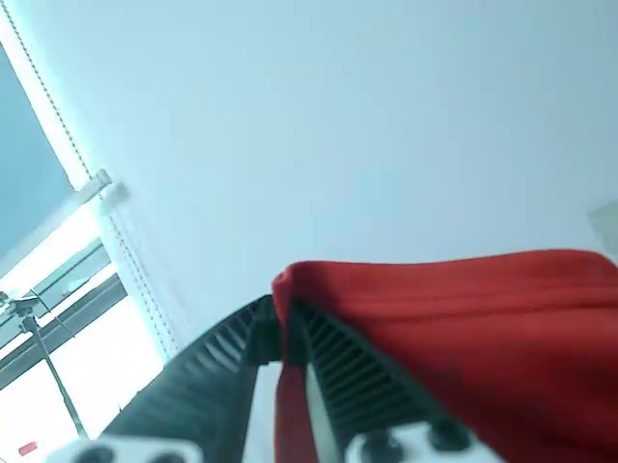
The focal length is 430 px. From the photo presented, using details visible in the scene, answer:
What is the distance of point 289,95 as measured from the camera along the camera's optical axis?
569 millimetres

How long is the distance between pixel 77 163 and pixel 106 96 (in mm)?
107

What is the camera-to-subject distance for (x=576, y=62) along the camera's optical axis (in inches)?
19.34

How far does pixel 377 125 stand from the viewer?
54.7cm

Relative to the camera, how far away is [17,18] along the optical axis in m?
0.650

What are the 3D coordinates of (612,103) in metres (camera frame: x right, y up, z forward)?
(0.342, 0.144, 0.487)

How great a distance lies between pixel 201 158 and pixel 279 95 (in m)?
0.138

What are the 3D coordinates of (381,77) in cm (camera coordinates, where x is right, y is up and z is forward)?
(9.3, 19.1, 54.0)

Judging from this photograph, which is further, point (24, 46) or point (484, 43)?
point (24, 46)

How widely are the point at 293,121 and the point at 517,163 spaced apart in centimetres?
27.9

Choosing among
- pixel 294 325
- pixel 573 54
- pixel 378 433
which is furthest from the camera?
pixel 573 54

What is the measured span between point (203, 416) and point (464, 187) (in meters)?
0.503

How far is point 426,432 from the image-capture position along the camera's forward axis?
0.253ft

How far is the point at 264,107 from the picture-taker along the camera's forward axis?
22.77 inches

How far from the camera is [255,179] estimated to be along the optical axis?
58.9 cm

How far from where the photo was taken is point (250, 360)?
10.7 centimetres

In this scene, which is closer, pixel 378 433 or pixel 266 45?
pixel 378 433

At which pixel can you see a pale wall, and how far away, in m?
(386, 125), 0.544 m
